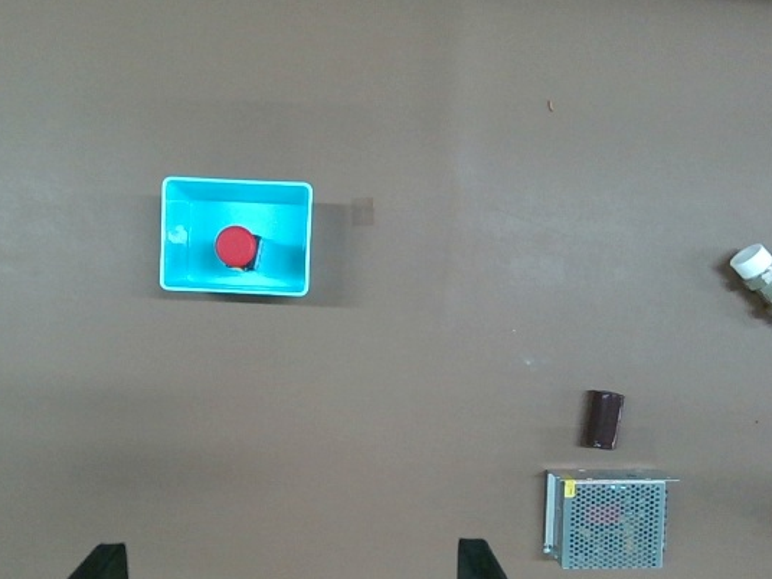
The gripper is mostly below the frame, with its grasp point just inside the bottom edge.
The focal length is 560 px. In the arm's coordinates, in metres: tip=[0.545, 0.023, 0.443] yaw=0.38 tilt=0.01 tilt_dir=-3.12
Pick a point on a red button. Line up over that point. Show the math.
Red button: at (235, 244)
Where the gripper would land: (327, 365)
Gap right in the picture ~ -0.083 m
Gap up in the picture ~ 0.126 m
Picture right, in the arm's axes = (cos(yaw), sin(yaw)) = (cos(0.38), sin(0.38)) = (0.929, 0.371)
Picture up, in the arm's axes = (-sin(yaw), cos(yaw)) = (-0.371, 0.929)
Move = gap right * picture right + gap up * picture up = -0.083 * (0.929, 0.371) + 0.126 * (-0.371, 0.929) = (-0.124, 0.086) m
New position = tip + move = (0.545, 0.023) + (-0.124, 0.086) = (0.421, 0.109) m
Distance to move = sqrt((-0.124)**2 + 0.086**2) = 0.151 m
Lined up to begin with (within 0.02 m)? 0.151 >= 0.02, so no
